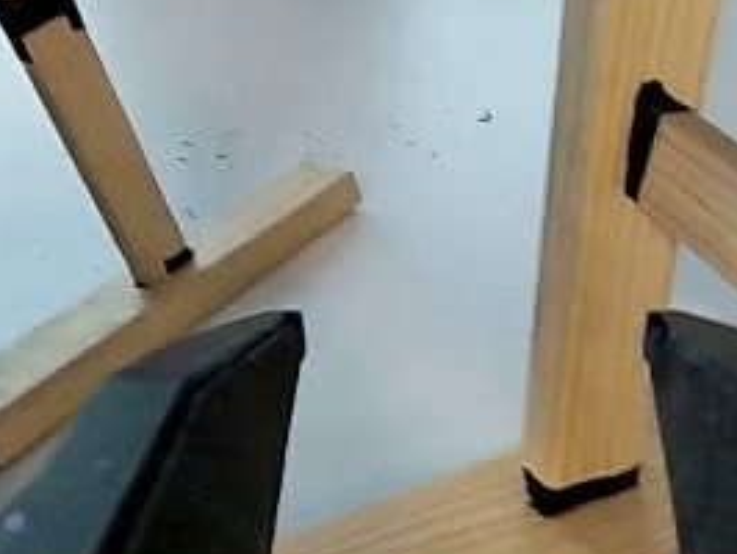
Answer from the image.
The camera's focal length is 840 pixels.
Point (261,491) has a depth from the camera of 90 mm.
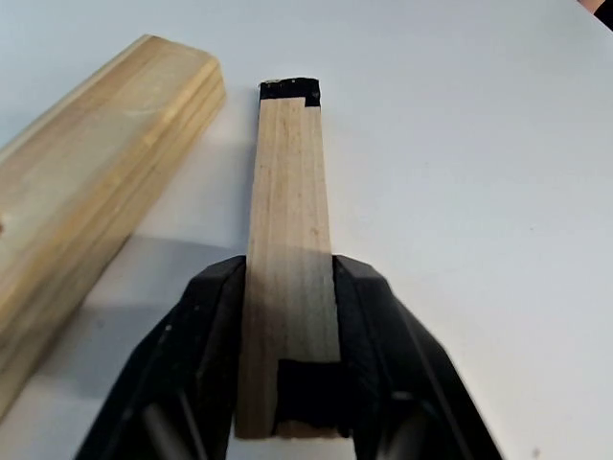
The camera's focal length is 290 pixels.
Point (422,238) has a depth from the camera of 114 mm.
